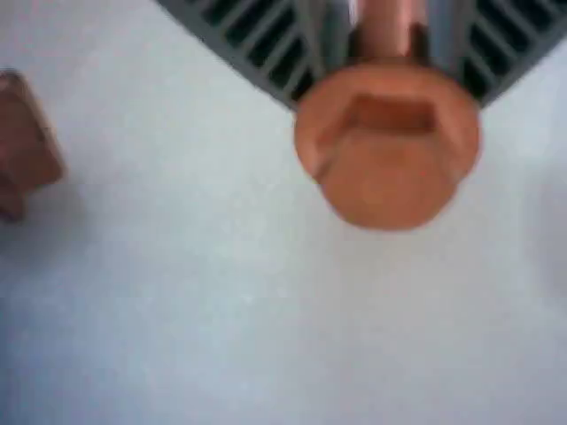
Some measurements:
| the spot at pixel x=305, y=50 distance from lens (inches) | 2.8 |
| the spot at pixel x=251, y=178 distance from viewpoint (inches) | 4.8 |
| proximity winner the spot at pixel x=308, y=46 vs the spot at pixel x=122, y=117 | spot at pixel x=308, y=46 |
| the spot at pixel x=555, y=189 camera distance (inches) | 4.6 |
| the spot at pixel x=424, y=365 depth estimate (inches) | 7.2 |
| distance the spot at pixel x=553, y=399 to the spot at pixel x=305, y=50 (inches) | 8.7 |
